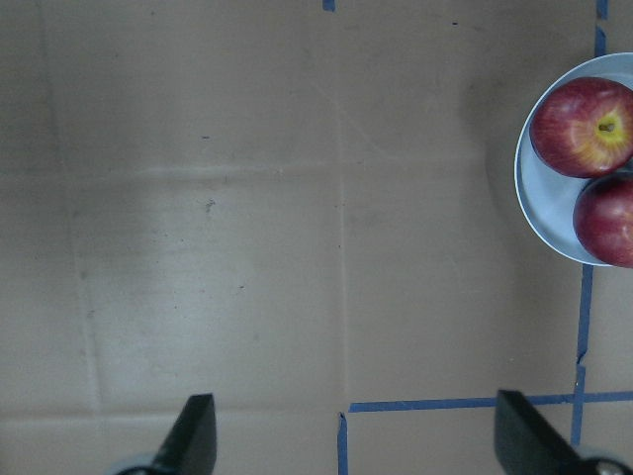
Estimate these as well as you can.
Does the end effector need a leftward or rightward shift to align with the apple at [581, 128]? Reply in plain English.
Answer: Going by the photo, right.
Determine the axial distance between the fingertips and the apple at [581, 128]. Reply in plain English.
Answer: Around 19.5 cm to go.
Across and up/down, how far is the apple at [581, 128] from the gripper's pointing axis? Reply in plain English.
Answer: The gripper should go 18.5 cm right and 12.3 cm up.
